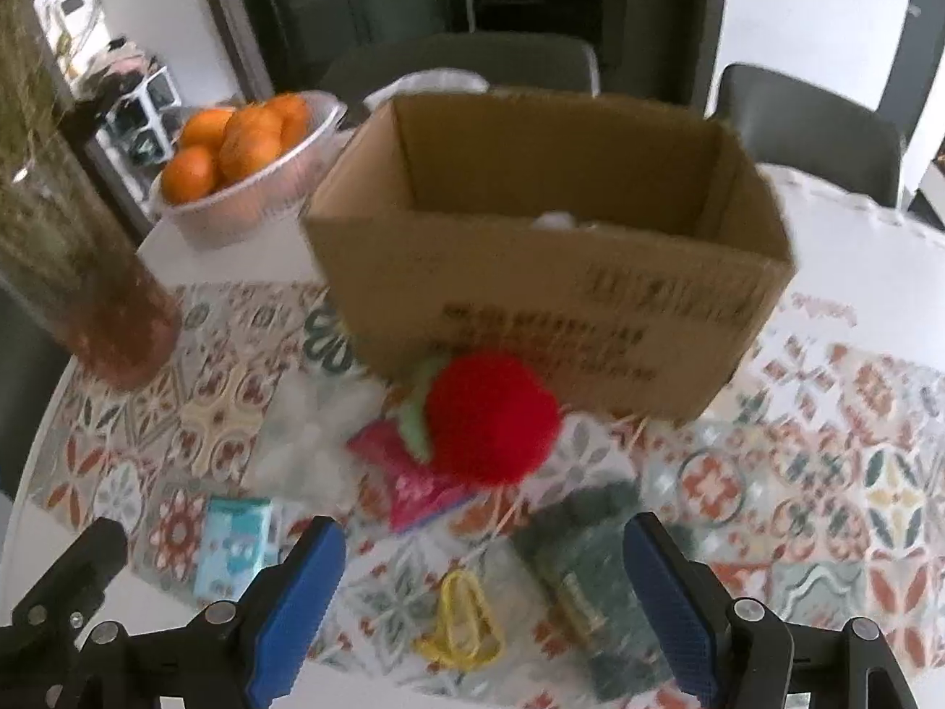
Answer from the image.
**Question:** If a list named the fluffy red pompom as the bulky one and the cardboard box near x=641, y=310 as the compact one, would the list contain an error?
**Answer:** yes

**Question:** Does a leftward nudge carry the cardboard box near x=641, y=310 toward the centre or away from the centre of the image?
**Answer:** toward the centre

**Question:** Which would take more copies to span the length of a table: the cardboard box near x=641, y=310 or the fluffy red pompom?
**Answer:** the fluffy red pompom

